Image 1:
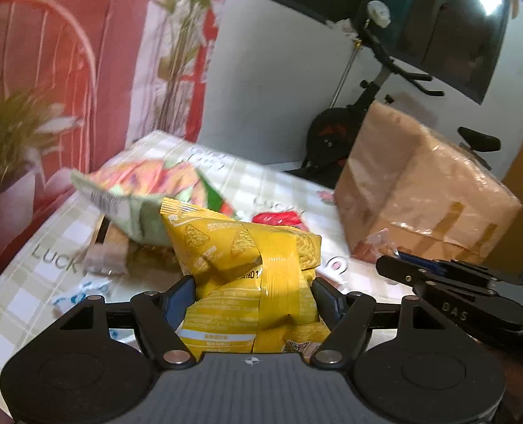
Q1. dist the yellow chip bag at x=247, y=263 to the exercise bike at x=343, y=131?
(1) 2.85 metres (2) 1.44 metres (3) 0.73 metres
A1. 2

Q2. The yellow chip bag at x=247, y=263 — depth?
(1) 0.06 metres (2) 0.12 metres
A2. 2

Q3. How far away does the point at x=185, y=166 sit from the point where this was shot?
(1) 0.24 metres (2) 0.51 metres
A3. 1

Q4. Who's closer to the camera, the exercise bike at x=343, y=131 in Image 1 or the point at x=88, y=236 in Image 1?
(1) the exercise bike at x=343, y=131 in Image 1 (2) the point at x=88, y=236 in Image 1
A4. 2

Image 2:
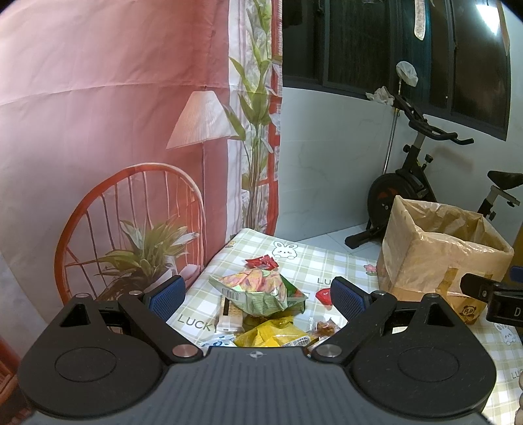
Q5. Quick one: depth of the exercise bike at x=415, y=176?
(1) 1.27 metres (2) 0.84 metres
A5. 1

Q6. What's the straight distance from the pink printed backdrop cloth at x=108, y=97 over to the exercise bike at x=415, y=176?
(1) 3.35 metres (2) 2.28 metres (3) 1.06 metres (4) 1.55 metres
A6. 4

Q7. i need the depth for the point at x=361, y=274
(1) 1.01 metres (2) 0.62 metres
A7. 2

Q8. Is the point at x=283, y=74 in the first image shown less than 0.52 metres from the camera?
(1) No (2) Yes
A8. 1

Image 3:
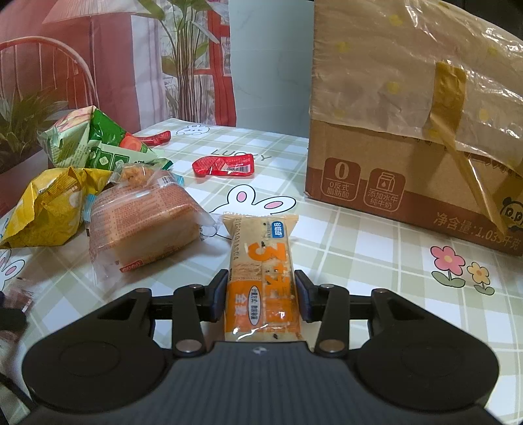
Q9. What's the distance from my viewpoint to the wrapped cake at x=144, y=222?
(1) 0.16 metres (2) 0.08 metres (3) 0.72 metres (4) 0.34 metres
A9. 1

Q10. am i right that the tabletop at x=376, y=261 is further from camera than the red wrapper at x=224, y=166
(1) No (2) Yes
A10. 1

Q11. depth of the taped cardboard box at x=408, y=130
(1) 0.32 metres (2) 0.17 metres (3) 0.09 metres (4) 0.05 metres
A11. 2

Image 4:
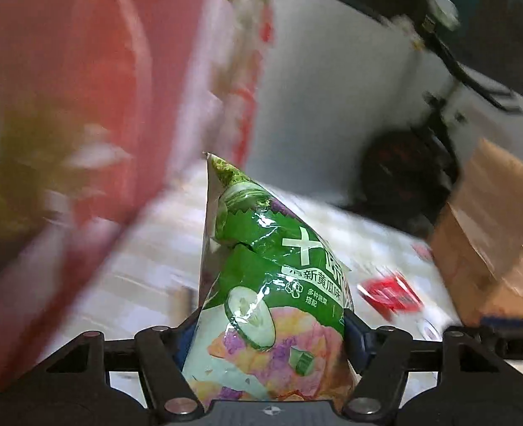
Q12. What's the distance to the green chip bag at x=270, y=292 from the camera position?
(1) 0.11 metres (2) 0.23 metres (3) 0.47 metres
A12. 1

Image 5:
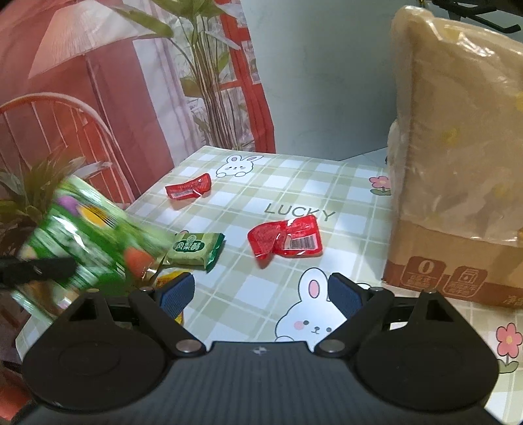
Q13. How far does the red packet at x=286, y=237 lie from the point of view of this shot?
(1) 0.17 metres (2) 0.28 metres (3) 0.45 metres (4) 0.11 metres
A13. 2

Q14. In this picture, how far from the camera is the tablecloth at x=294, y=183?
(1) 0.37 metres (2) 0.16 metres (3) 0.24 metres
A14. 1

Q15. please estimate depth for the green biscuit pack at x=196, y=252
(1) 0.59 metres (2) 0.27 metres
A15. 2

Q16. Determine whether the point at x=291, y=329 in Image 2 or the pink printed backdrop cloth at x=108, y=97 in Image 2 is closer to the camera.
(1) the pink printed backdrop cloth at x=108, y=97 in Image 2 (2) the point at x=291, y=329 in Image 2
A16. 1

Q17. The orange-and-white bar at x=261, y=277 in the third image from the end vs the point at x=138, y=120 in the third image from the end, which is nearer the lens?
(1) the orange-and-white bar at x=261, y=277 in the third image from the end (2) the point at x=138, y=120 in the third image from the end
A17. 1

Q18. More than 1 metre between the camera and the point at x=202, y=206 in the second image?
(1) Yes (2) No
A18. 2

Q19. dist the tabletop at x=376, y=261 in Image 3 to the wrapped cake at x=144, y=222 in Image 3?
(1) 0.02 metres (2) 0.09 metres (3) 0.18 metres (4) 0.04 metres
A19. 3

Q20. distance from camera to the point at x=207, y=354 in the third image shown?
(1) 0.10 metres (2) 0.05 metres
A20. 2

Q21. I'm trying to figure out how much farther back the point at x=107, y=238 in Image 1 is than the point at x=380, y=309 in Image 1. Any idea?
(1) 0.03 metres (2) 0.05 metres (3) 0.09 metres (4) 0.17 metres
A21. 4

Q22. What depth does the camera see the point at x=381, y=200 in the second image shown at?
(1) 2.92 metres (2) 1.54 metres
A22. 2

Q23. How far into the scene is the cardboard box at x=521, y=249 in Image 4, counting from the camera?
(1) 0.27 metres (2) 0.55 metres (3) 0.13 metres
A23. 1

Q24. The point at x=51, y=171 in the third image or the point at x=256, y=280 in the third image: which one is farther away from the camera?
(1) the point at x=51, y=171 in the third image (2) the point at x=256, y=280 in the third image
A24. 1

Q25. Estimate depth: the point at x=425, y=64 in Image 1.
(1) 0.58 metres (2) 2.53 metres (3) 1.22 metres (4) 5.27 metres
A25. 3

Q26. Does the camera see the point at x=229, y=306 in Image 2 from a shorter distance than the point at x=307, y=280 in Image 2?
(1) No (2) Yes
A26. 2

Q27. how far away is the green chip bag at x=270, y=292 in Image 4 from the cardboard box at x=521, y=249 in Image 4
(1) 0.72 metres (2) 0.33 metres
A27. 2

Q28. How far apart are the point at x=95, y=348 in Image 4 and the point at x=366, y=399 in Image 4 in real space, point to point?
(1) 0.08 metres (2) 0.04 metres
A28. 1

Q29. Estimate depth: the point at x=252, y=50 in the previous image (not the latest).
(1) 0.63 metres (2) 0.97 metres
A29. 1

